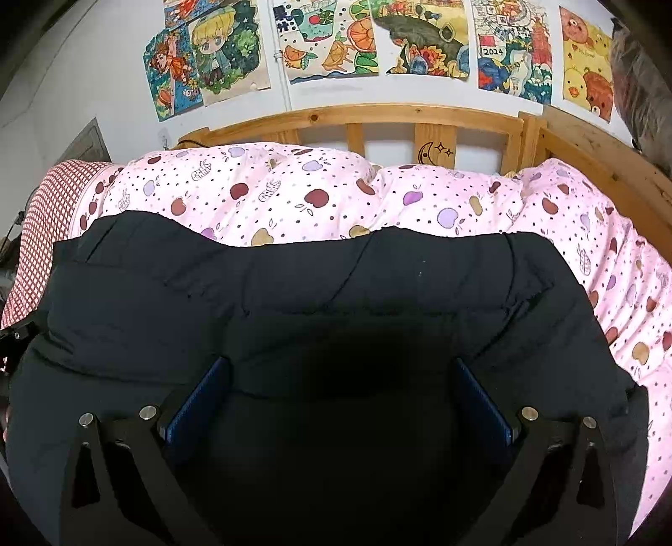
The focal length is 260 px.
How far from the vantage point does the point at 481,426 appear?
71 millimetres

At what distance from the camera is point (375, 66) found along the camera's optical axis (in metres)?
0.494

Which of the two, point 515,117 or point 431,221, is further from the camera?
point 515,117

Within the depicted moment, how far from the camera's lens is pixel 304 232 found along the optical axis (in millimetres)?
176

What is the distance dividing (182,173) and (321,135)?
0.531 metres

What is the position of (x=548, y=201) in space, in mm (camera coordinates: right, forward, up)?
(183, 165, 72)

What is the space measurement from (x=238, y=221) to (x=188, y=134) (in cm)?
77.0

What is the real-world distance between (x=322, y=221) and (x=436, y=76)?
0.633m

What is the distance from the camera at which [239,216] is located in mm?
191

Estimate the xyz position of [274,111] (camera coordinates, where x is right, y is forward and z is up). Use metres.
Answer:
(-0.193, 0.626, 0.505)

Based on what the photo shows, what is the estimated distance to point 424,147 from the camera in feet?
1.944

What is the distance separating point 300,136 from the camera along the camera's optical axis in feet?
2.114

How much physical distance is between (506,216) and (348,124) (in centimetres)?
56.8

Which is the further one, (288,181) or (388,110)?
(388,110)

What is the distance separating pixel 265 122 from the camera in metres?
0.613

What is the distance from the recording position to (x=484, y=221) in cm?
17.1

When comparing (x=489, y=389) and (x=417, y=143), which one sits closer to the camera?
(x=489, y=389)
